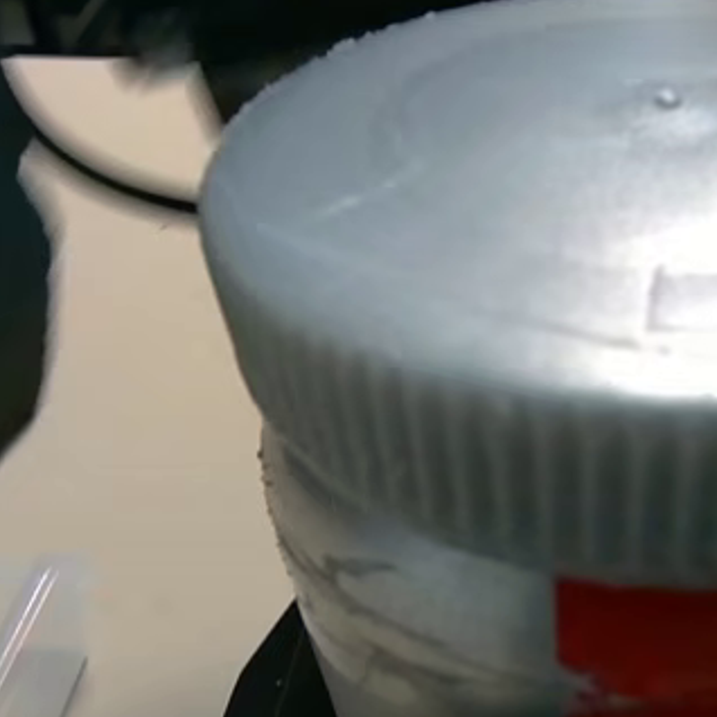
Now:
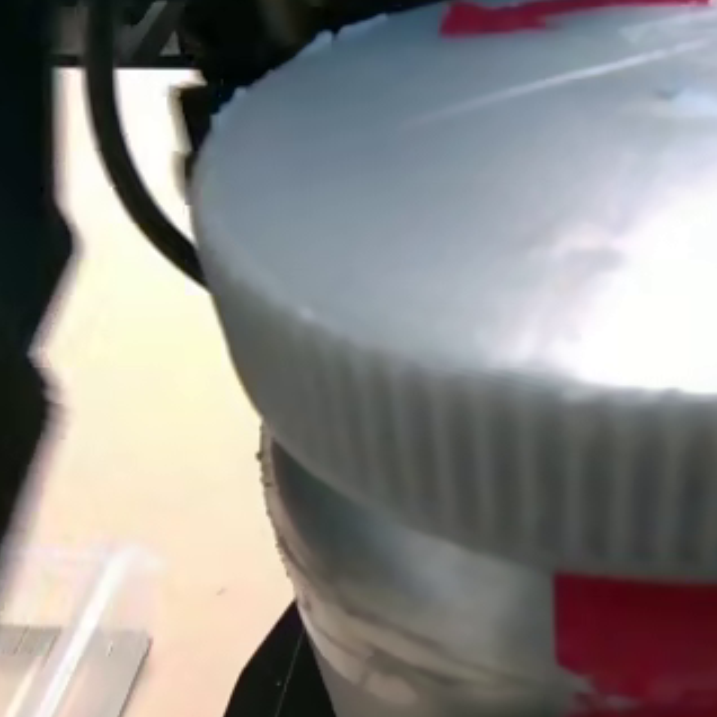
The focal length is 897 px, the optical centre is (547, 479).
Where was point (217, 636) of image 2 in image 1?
[155, 654]
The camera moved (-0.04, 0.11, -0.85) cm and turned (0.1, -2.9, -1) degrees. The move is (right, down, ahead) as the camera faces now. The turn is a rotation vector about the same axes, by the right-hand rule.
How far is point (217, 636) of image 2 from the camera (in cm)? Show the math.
Same point in image 1: (155, 654)
Lens distortion: small
With the camera's turn undone = (155, 654) rotated by (-0.1, 2.9, 1) degrees = (205, 646)
Shift in x = 205 - 217 = -12 px
Pixels from centre = 205 - 547 = -342 px
Depth = (focal length × move right - pixels from centre × move ahead) / shift = (897 × (-0.04) - (-342) × (-0.85)) / (-12) = (-35.88 - 290.7) / (-12) = -326.58 / (-12) = 27.2 cm
